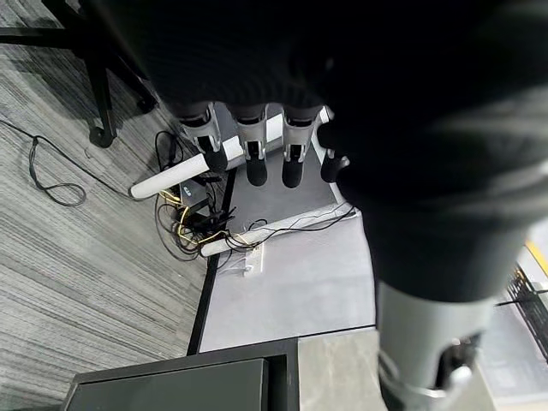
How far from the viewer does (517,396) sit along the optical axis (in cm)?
51.9

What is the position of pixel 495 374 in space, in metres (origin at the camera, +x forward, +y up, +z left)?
(0.554, -0.320, -0.452)

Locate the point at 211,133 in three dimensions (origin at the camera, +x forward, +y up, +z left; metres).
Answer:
(0.134, 0.044, 0.034)

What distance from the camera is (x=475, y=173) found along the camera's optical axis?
2.05 inches

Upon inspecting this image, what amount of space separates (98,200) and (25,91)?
30.6cm

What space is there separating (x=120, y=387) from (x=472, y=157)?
45.9cm

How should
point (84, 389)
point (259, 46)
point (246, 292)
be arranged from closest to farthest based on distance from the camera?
point (259, 46) → point (84, 389) → point (246, 292)

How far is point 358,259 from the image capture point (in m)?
0.861

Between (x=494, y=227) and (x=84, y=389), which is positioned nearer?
(x=494, y=227)

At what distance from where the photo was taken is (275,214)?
1.131 meters

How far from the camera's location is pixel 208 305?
967 mm

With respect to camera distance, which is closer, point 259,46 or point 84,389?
point 259,46

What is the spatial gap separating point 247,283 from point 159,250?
322 mm

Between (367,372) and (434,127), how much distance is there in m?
0.265

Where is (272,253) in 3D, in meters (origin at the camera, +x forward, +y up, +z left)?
(1.019, -0.122, 0.024)

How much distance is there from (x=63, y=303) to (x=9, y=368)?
148mm

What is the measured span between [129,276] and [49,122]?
0.451 metres

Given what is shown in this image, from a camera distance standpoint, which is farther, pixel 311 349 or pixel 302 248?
pixel 302 248

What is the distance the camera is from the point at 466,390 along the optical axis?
21.6cm

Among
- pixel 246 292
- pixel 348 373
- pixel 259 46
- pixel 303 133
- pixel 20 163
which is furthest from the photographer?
pixel 246 292

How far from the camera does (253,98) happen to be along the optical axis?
0.068 meters

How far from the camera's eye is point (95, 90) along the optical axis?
0.770 meters

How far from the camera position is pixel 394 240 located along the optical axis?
6.8 cm
